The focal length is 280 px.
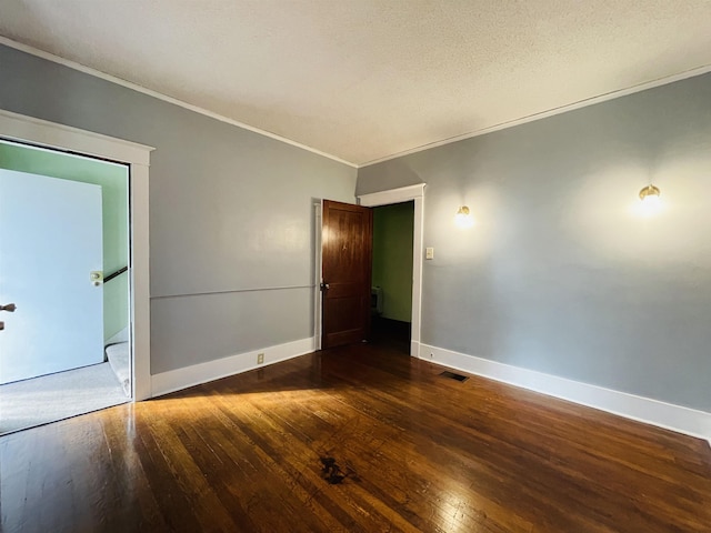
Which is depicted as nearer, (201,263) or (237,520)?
(237,520)

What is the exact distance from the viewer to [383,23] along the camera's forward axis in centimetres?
170

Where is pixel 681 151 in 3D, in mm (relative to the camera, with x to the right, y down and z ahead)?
(2466, -870, 2141)

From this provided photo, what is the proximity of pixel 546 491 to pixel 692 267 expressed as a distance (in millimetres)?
1994

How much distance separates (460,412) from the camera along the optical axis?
239cm

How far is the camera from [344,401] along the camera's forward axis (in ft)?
8.36

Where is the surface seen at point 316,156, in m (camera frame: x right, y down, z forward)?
(-0.53, -1.49, 3.81)

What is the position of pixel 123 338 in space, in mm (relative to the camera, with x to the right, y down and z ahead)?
(-3000, 928, 3666)

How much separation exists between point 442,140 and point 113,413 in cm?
419

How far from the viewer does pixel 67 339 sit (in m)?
3.01

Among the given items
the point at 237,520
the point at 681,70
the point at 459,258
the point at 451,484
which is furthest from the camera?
the point at 459,258

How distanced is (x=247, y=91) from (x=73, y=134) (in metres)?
1.33

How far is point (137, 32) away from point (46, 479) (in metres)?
2.74

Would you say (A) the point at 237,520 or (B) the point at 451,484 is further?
(B) the point at 451,484

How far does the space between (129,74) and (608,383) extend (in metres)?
4.73

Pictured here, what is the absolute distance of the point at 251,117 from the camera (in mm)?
2918

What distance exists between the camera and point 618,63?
79.8 inches

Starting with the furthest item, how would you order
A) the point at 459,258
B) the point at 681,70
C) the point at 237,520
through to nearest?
the point at 459,258, the point at 681,70, the point at 237,520

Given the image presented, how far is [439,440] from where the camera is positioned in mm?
2021

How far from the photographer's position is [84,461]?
68.4 inches

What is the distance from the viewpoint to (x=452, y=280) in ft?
11.1

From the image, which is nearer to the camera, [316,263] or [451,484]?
[451,484]

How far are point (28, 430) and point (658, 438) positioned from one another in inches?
179
